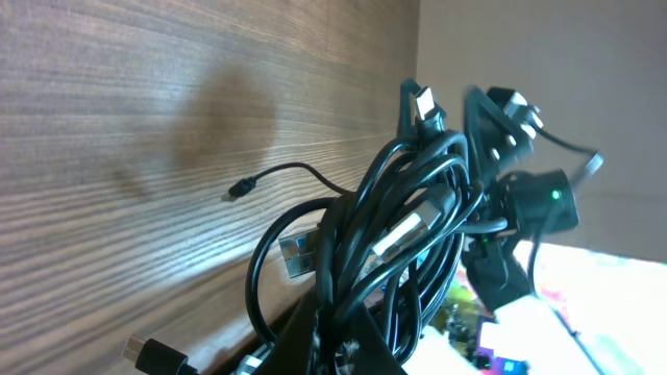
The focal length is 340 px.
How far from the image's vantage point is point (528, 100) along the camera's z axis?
0.79 m

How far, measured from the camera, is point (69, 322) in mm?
233

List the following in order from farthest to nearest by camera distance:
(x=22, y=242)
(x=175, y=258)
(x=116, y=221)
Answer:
(x=175, y=258) → (x=116, y=221) → (x=22, y=242)

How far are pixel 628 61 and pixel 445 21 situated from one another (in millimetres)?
396

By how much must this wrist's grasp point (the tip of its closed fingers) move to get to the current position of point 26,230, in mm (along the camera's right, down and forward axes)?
(-189, -8, 111)

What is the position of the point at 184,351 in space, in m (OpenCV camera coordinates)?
(-0.146, 0.159, 0.327)

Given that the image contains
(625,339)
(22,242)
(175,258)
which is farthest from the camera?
(625,339)

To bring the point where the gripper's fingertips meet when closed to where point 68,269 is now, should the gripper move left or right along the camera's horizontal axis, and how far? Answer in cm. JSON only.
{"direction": "left", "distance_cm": 18.1}

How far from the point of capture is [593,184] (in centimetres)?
75.5

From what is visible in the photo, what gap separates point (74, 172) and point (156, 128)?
0.07 metres

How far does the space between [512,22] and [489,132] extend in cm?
62.3

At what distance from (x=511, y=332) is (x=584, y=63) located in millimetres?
658

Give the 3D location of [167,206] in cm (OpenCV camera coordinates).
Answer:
(-14.4, 1.6, 29.0)

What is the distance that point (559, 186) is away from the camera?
1.190 ft

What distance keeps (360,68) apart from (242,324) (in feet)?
1.46

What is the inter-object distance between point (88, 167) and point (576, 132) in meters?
0.89

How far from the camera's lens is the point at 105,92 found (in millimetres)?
237

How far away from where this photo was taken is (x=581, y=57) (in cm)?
72.8

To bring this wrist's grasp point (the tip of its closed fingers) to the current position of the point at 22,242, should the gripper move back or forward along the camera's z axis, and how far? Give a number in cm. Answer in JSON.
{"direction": "forward", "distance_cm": 11.0}

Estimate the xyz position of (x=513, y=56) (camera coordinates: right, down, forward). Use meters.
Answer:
(0.421, -0.310, 0.787)

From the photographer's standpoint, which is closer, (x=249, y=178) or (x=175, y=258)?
(x=175, y=258)

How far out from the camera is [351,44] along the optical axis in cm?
55.3

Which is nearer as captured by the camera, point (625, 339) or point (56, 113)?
point (56, 113)

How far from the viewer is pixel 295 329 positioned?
2.72 inches

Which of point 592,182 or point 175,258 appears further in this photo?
point 592,182

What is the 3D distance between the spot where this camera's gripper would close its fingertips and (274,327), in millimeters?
396

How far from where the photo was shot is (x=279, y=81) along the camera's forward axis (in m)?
0.40
